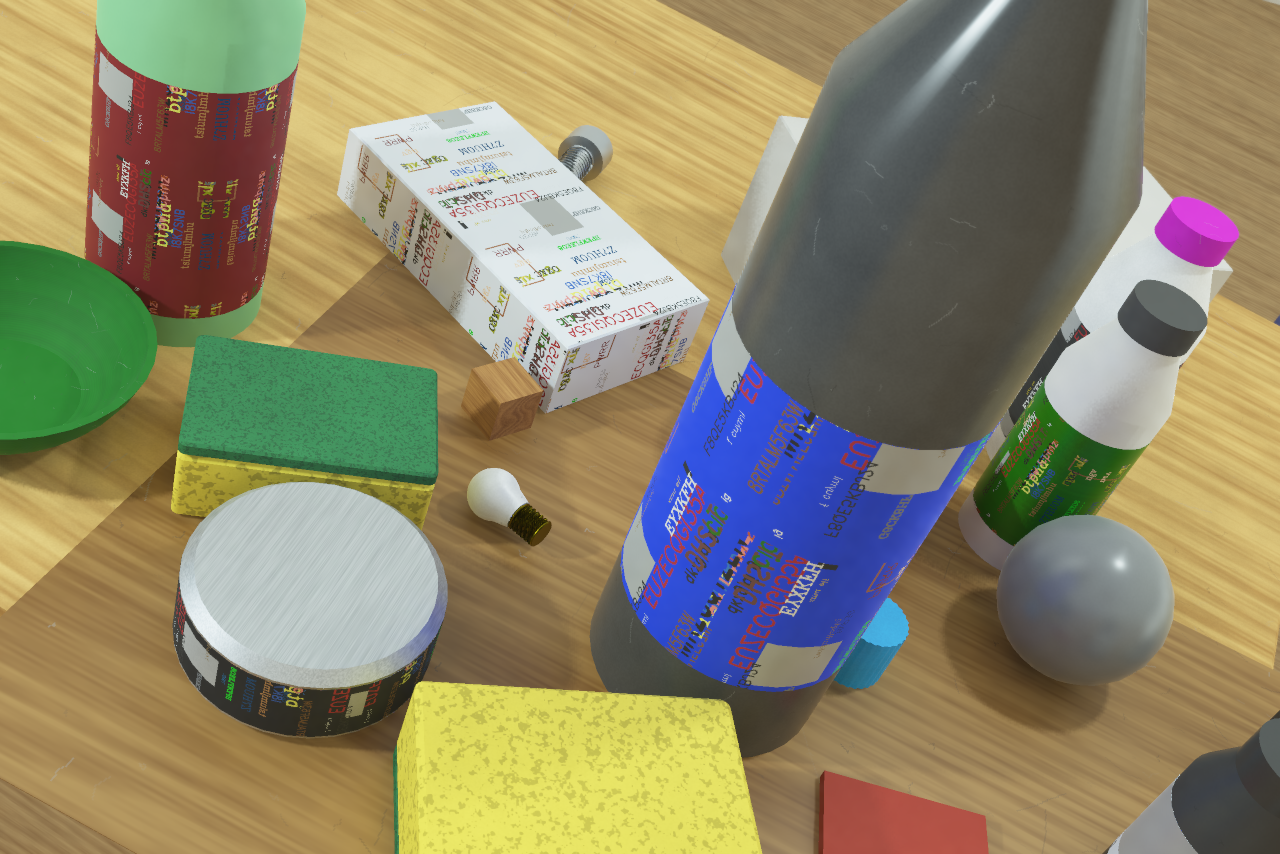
How far is the can at <307, 609> from where the picture was taken?
Estimated at 443 mm.
How far are the spot at <650, 293> and the bottle at <1085, 422> from each other?
Around 187 mm, point to point.
Estimate how far from the lens the bulb at <506, 505> is.
About 528 mm.
Is the bolt at <586, 152> more remote from the camera than the bottle at <1085, 422>? (Y/N)
Y
